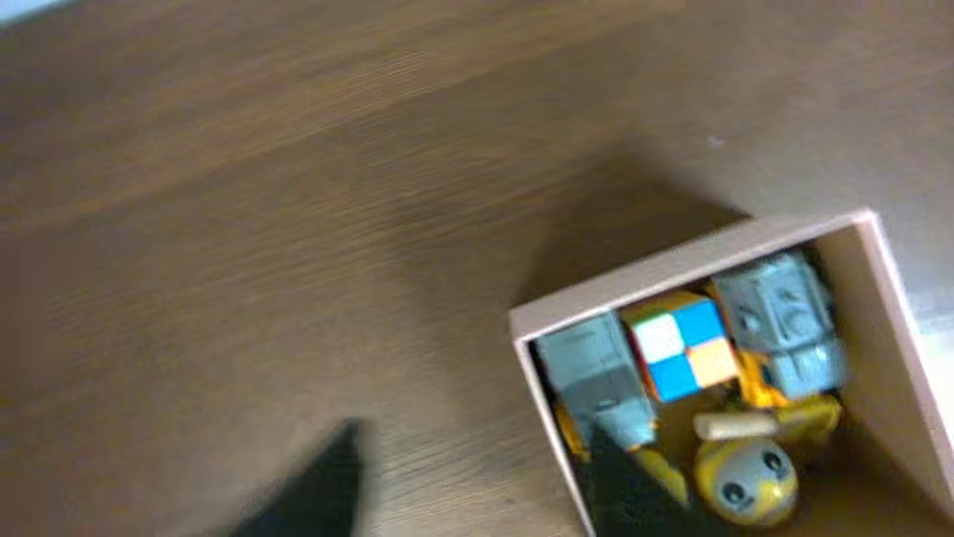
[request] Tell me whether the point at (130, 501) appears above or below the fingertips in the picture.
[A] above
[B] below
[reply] B
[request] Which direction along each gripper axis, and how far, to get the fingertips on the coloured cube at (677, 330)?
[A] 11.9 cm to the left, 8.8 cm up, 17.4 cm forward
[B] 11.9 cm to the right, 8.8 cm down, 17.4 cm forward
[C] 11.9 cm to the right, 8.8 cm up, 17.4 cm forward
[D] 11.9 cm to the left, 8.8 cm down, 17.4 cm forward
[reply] B
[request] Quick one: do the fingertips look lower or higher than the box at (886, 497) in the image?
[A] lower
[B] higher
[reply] B
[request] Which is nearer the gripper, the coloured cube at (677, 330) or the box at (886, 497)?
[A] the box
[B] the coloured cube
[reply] B
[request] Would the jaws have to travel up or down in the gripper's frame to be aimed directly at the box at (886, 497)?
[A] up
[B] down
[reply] B
